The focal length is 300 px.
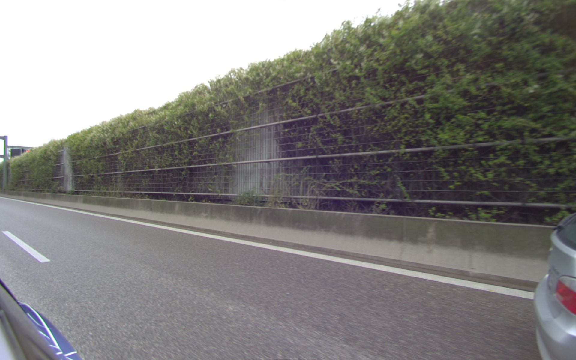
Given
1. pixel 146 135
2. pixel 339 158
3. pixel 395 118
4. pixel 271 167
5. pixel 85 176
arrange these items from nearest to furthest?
pixel 395 118, pixel 339 158, pixel 271 167, pixel 146 135, pixel 85 176

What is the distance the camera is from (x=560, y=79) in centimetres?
440

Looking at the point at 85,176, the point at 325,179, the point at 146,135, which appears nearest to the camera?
the point at 325,179

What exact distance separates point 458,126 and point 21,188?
139 ft

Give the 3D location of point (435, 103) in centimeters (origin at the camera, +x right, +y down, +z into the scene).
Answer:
(278, -133, 548)

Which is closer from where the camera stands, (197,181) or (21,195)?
(197,181)

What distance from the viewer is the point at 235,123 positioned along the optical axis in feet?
31.7

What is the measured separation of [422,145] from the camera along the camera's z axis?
5.97m

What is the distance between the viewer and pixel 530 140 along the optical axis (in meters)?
4.66

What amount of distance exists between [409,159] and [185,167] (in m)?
8.22

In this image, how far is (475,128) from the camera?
5.27 meters

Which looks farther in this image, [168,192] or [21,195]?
[21,195]

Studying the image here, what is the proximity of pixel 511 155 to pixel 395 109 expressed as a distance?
213cm

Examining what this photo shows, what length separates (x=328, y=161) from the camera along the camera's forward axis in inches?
295

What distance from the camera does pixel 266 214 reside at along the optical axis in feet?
25.1

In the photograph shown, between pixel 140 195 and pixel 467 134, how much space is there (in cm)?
1387

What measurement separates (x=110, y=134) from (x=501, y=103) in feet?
55.8

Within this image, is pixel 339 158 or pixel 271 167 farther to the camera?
pixel 271 167

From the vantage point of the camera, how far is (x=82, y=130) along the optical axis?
20.7m

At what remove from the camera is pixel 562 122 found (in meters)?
4.44

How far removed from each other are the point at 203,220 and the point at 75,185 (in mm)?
17034

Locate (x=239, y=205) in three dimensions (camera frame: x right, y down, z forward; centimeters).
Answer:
(-125, 75, 858)

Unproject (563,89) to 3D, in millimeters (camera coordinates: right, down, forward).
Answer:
(4167, -1293, 4451)
